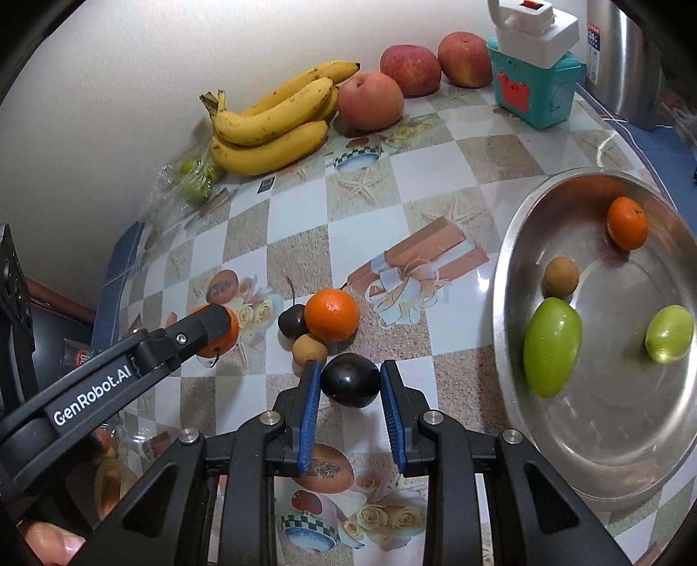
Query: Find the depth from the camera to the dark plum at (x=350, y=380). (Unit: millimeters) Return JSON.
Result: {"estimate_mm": 115}
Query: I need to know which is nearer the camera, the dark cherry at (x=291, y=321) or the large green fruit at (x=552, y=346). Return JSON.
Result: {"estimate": "large green fruit"}
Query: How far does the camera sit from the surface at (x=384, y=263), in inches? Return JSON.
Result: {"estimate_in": 7.8}
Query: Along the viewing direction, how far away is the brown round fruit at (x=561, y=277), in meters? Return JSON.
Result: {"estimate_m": 0.126}
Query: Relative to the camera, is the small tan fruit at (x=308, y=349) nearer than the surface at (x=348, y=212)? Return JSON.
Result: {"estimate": true}
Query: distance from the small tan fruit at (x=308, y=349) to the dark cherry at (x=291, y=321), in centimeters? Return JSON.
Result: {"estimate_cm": 2.7}
